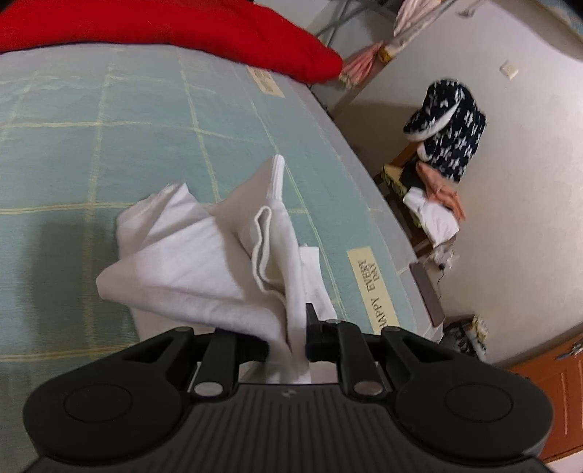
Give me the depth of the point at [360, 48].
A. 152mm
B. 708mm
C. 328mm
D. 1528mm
D
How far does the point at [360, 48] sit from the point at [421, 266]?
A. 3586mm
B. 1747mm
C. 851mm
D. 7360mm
B
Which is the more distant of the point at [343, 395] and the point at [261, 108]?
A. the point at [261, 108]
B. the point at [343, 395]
A
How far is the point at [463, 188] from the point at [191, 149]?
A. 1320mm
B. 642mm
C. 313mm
A
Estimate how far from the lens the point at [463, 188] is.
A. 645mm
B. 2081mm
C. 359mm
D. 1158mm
D
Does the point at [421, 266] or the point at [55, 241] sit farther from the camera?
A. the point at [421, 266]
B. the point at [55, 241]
A
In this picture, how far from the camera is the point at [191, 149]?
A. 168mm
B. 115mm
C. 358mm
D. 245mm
C
